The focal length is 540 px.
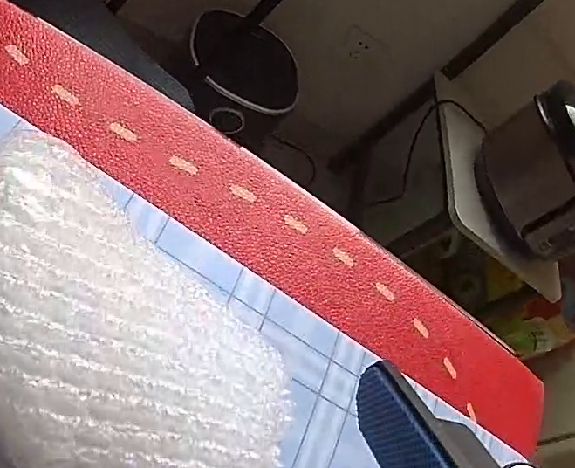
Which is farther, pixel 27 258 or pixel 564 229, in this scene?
pixel 564 229

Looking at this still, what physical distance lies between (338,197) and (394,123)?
8.99 inches

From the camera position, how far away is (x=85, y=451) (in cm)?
10.9

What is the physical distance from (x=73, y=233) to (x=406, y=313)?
0.180 meters

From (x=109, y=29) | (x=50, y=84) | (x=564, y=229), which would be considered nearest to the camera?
(x=50, y=84)

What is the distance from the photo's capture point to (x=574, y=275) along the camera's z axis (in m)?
1.400

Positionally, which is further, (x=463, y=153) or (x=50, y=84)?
(x=463, y=153)

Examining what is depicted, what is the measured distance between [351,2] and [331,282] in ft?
3.012

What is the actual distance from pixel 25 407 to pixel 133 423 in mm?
26

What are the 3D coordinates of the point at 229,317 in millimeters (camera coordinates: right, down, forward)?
(-16, 24, 153)

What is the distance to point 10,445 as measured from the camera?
4.10 inches

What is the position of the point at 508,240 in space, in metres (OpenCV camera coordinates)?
(0.418, 0.015, 0.946)

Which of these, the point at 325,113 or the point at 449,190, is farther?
the point at 325,113

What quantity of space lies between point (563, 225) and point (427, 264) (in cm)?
57.8

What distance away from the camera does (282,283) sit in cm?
22.2

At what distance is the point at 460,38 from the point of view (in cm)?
104.1

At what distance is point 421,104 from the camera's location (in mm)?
1153

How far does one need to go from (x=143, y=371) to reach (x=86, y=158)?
0.103 metres

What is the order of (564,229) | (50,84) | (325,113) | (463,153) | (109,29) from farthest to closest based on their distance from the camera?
(325,113), (463,153), (564,229), (109,29), (50,84)

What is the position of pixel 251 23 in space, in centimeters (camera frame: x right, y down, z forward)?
(-3.5, -26.1, 63.5)

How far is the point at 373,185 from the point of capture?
122.3 cm

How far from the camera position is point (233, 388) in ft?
0.454

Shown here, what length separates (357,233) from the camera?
261 mm
